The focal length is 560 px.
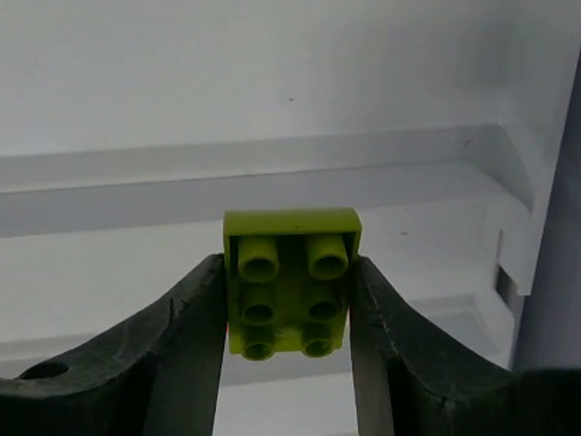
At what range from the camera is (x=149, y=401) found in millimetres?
77

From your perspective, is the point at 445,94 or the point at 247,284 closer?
the point at 247,284

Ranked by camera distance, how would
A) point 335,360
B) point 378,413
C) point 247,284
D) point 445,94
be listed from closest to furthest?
point 378,413 < point 247,284 < point 445,94 < point 335,360

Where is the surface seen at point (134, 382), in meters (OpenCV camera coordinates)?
(-0.020, 0.021, 0.072)

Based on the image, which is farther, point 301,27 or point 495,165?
point 495,165

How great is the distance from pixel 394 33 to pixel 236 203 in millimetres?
88

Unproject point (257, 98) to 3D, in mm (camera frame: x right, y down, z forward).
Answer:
(-13, -46, 215)

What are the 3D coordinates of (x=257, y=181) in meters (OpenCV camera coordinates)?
(-0.013, -0.015, 0.225)

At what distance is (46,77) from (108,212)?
5.4 centimetres

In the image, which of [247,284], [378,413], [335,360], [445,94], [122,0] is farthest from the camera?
[335,360]

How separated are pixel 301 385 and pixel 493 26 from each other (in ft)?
0.61

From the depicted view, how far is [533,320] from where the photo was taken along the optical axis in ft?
0.98

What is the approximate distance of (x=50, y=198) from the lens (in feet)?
0.71

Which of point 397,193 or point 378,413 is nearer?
point 378,413

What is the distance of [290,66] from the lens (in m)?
0.21

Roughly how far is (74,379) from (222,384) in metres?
0.21

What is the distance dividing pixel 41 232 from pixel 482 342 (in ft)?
0.62

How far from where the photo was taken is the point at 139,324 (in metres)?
0.10

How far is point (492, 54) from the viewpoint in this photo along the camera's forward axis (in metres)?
0.22

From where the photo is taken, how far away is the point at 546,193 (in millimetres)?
207

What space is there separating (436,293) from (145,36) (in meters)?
0.17

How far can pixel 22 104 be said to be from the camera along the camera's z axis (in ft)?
0.67

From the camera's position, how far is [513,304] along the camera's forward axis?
0.24 meters
